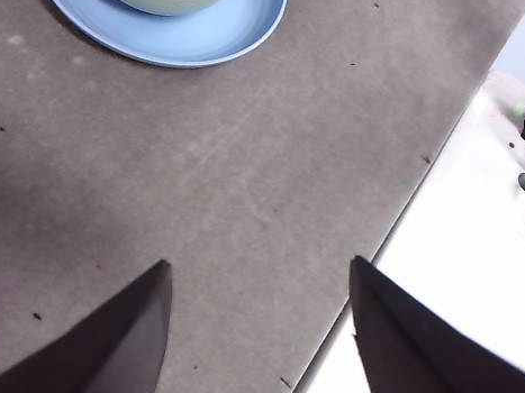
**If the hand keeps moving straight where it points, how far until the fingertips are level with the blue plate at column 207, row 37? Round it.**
12 in

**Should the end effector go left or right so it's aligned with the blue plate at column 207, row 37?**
left

